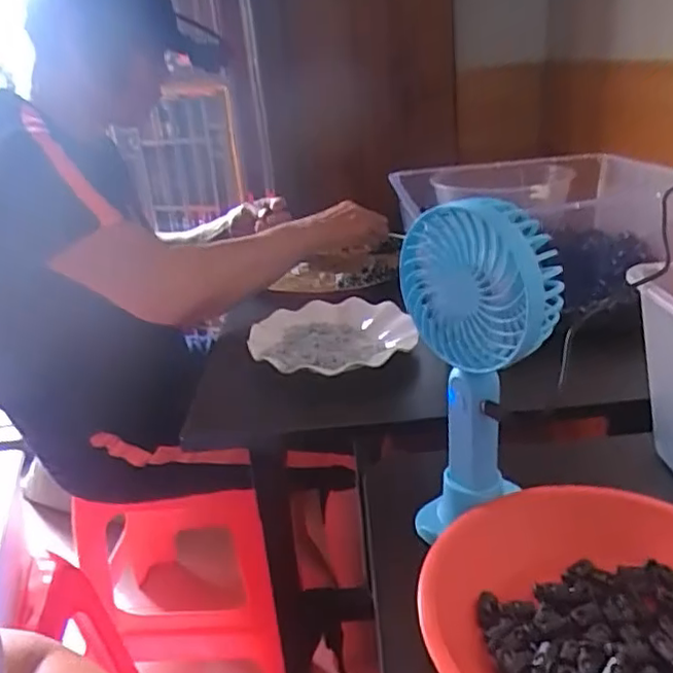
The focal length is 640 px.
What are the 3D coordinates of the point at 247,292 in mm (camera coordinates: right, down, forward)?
(-125, -61, 901)

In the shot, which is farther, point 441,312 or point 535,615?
point 441,312

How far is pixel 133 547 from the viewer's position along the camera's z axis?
147.1 cm

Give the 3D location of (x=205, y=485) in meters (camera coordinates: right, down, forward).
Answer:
(-0.202, 0.229, 0.988)

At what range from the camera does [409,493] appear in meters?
0.552

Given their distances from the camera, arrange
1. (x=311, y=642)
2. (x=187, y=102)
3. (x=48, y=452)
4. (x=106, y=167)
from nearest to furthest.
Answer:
(x=311, y=642) → (x=48, y=452) → (x=106, y=167) → (x=187, y=102)

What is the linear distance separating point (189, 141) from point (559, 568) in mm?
1250

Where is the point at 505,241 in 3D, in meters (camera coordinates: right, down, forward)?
(0.089, -0.050, 0.339)

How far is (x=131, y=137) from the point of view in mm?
1457

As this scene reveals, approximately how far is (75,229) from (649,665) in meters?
0.715

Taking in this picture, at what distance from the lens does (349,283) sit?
3.089ft

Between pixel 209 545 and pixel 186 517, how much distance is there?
0.086 m

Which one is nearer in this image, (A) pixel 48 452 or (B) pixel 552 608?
(B) pixel 552 608

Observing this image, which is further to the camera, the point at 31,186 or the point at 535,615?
the point at 31,186

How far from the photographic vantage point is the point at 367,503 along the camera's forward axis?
22.47 inches

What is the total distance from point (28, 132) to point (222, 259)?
0.272 meters

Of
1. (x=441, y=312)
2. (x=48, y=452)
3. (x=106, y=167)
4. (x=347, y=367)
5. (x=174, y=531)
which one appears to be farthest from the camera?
(x=174, y=531)

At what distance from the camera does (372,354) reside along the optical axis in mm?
683

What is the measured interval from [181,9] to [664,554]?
0.773 metres

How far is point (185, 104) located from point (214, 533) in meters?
0.922

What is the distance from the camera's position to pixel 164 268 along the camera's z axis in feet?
2.444

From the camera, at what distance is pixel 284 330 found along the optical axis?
29.33 inches

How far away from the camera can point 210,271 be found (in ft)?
2.737
